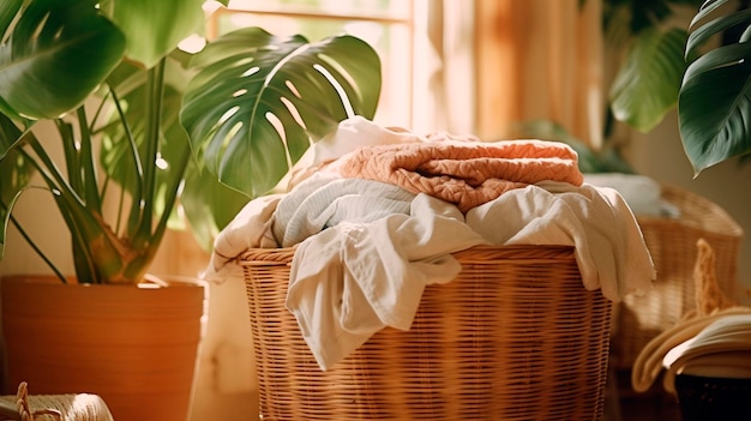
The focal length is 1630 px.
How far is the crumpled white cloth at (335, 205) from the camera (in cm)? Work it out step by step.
Edge pixels: (272, 234), (415, 194)
True size ≈ 17.0 cm
Size in the image = √((415 − 272)² + (234 − 194)²) = 148 px
Distance = focal length × true size / size in the image = 1630 × 17.0 / 148 = 187.2 cm
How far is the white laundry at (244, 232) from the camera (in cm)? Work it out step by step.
Edge pixels: (278, 193), (205, 280)
True size ≈ 13.2 cm
Size in the image = √((278 − 205)² + (280 − 193)²) = 114 px
Distance = focal length × true size / size in the image = 1630 × 13.2 / 114 = 188.7 cm
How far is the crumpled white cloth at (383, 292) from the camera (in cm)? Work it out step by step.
Edge pixels: (299, 327), (481, 237)
True size ≈ 21.5 cm
Size in the image = √((481 − 299)² + (327 − 237)²) = 203 px
Distance = focal length × true size / size in the image = 1630 × 21.5 / 203 = 172.6 cm
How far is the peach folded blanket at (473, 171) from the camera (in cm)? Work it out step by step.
Edge pixels: (340, 175), (582, 175)
True size ≈ 27.4 cm
Size in the image = 582 − 340 = 242 px
Distance = focal length × true size / size in the image = 1630 × 27.4 / 242 = 184.6 cm
